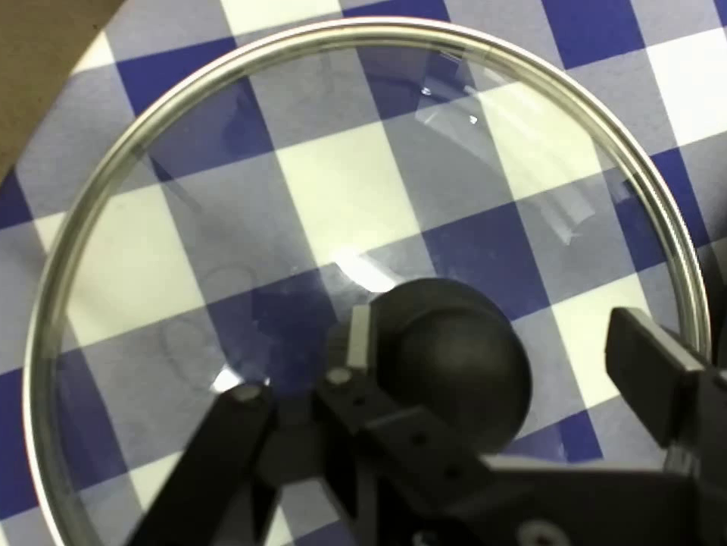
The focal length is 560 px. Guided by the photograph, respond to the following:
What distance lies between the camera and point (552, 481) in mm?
92

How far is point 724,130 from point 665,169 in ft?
0.114

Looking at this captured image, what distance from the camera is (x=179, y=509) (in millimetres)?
86

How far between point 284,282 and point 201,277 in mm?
27

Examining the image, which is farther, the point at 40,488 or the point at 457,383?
the point at 40,488

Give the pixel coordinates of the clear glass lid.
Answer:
(351, 190)

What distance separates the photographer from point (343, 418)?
108mm

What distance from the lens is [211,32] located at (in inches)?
7.46

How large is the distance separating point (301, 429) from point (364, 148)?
116mm

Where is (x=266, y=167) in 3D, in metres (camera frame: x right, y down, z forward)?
(-0.033, -0.036, 0.191)

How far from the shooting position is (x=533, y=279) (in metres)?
0.214

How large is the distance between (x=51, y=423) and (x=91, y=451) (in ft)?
0.049

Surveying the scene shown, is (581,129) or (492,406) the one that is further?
(581,129)

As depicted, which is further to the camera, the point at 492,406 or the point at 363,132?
the point at 363,132

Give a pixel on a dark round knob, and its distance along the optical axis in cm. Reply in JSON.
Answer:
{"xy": [464, 371], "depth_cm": 14.4}

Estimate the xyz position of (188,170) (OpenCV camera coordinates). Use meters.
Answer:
(-0.057, -0.034, 0.185)

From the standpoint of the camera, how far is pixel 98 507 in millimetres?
182

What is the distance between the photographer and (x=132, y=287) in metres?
0.183

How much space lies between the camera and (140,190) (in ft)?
0.598
